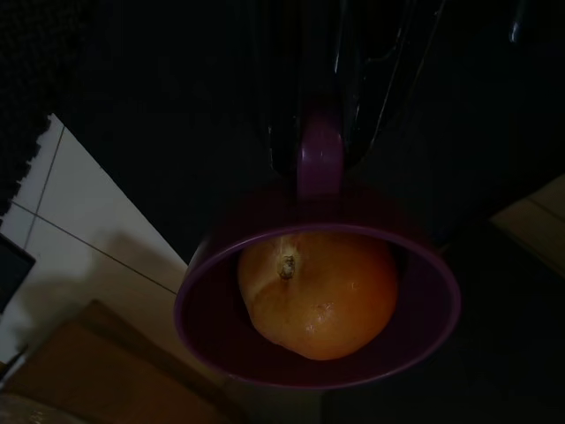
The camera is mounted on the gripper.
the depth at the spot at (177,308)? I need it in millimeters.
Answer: About 106 mm.
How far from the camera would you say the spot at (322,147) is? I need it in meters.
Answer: Its depth is about 0.073 m.
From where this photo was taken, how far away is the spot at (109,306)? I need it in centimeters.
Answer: It's roughly 80.9 cm from the lens.
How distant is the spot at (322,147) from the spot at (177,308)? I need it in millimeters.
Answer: Around 66 mm, point to point.
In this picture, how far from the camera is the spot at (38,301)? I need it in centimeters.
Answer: It's 82.1 cm away.
